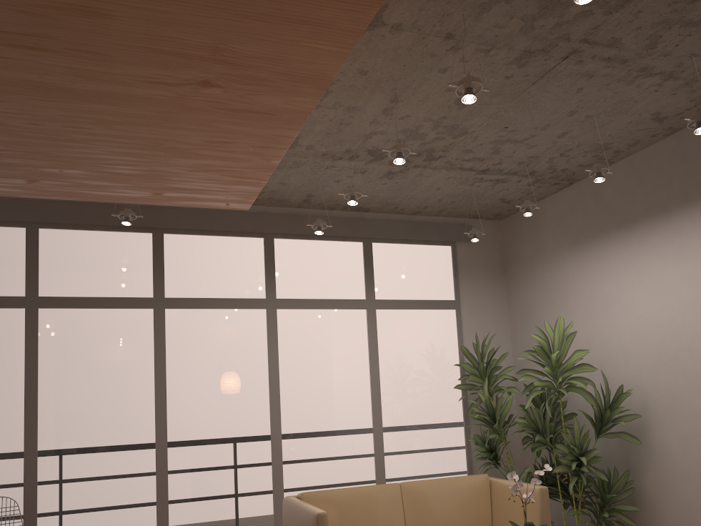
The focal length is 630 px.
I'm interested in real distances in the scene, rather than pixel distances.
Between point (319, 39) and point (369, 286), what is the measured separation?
440 cm

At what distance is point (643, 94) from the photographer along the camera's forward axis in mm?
4301

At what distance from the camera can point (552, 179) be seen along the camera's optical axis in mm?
5841

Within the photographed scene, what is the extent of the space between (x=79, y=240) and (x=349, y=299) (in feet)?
8.25

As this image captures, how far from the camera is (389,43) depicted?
11.6ft

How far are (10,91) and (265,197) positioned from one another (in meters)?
3.68

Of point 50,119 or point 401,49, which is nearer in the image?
point 50,119

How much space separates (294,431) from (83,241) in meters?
2.52

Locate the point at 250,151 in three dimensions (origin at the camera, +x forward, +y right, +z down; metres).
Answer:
(2.89, -0.45, -0.50)

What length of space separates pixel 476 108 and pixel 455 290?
8.79 ft

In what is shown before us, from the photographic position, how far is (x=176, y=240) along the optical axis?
580 cm

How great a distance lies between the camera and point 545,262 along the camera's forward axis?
6.33m

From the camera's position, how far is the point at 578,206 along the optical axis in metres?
5.93

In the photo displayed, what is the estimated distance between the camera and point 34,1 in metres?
1.81

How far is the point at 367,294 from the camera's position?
6.33m

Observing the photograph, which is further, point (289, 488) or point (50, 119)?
point (289, 488)

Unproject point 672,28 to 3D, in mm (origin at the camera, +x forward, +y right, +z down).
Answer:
(3556, 1743, -1260)

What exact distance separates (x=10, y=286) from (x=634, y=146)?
523 centimetres

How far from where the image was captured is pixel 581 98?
4.31 m

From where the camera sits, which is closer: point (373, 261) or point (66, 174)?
point (66, 174)

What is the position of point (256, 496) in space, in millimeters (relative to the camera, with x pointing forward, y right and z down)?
(5521, -848, 2104)

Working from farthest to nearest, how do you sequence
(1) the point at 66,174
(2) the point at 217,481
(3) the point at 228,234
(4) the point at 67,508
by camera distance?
(3) the point at 228,234 → (2) the point at 217,481 → (4) the point at 67,508 → (1) the point at 66,174

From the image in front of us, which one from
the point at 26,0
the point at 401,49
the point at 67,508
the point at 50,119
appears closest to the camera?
the point at 26,0
